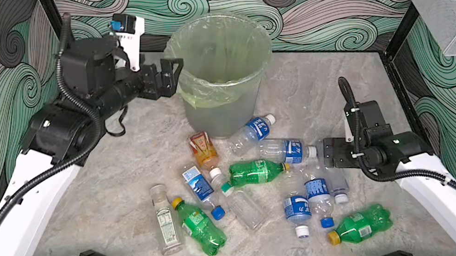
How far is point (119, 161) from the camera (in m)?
0.962
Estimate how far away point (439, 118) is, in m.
1.019
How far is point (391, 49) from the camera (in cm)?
123.8
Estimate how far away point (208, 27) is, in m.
0.940
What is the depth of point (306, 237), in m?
0.805
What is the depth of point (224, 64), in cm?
106.5
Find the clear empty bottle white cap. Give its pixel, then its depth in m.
(244, 212), 0.865 m
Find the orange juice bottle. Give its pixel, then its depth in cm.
(200, 143), 93.4 cm
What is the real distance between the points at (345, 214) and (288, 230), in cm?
15.6
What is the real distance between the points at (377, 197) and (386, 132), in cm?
35.7
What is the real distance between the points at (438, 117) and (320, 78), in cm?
36.6
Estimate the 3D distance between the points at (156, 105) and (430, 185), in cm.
76.9
